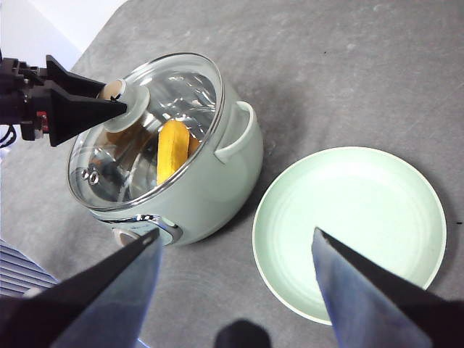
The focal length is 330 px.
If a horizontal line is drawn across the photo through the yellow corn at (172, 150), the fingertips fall below it.
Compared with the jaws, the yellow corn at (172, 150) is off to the left.
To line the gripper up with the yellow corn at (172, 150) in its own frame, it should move 9 centimeters left and 6 centimeters down.
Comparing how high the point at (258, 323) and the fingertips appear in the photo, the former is lower.
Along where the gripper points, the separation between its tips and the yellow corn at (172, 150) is 30 centimeters.
